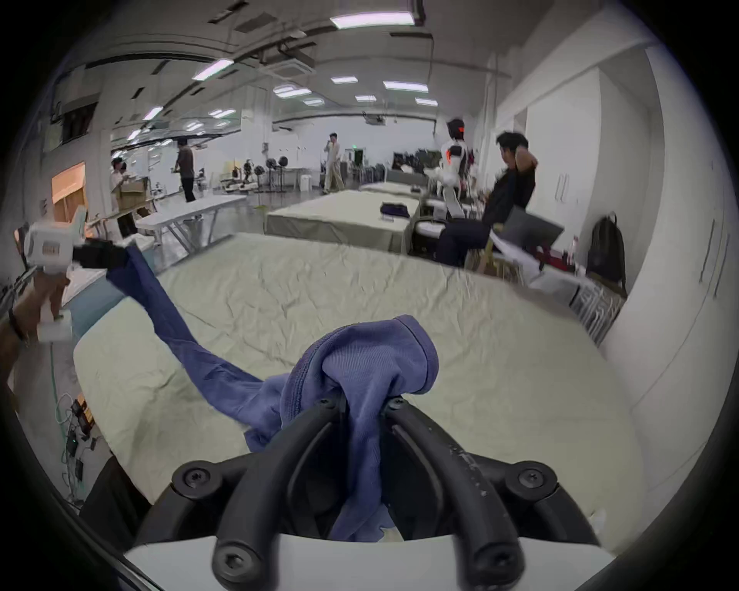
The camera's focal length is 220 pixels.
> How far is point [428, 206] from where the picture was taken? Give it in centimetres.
408.2 centimetres
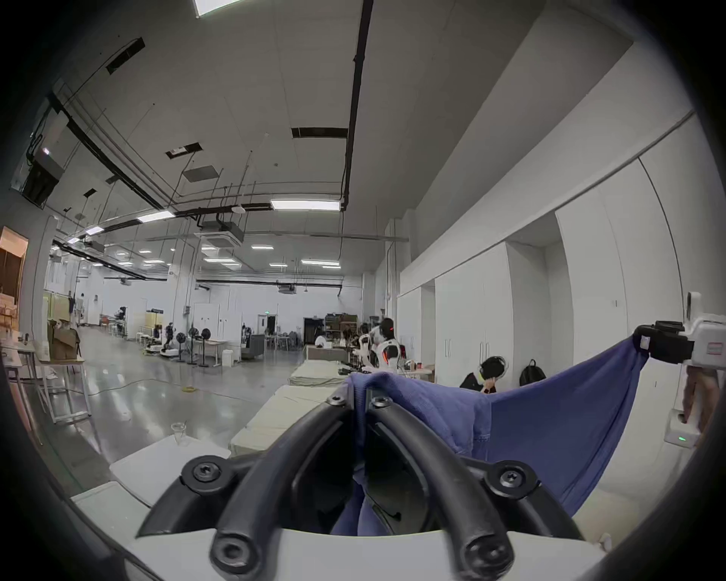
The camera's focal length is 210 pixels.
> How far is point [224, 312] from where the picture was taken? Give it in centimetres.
616.4 centimetres
